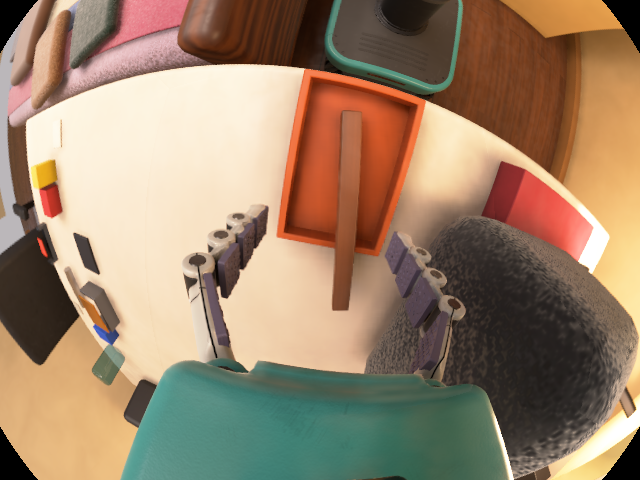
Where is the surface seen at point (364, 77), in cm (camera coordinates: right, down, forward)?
(17.0, -62.2, 68.6)

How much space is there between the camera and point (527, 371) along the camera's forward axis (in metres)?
0.074

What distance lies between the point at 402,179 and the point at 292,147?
11.3cm

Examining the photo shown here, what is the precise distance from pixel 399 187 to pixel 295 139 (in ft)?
0.373

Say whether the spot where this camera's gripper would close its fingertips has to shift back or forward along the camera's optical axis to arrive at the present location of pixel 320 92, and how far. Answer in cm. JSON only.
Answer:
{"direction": "forward", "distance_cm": 4.2}

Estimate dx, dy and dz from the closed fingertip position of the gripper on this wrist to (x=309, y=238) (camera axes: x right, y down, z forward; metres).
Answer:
(-0.018, -0.001, 0.096)

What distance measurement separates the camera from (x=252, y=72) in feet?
0.611

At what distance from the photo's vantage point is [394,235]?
0.503 feet

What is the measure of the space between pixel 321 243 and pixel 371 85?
0.173 meters

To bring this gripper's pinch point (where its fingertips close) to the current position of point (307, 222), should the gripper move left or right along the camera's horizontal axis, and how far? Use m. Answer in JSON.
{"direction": "left", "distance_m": 0.021}

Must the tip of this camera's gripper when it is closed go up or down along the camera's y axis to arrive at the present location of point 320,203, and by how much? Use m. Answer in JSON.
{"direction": "up", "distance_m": 0.041}

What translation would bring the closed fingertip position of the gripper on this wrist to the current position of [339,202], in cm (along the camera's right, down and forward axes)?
(1.2, -3.6, 6.5)

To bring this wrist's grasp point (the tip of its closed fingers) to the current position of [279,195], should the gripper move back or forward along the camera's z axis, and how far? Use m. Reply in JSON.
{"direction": "forward", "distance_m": 0.105}

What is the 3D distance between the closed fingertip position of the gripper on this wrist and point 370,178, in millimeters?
117

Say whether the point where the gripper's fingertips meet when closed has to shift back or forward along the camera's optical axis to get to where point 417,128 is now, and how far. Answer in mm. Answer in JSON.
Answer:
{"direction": "forward", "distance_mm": 34}

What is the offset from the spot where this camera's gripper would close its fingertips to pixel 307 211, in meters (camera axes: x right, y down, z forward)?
(-0.021, -0.032, 0.104)

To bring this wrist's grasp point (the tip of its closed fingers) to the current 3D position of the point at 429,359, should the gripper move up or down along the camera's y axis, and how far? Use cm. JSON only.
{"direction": "down", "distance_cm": 4.2}

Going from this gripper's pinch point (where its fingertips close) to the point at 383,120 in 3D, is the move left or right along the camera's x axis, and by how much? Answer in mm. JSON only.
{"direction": "right", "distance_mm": 59}

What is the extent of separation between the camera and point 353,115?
0.186 m

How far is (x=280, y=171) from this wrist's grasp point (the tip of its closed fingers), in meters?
0.129
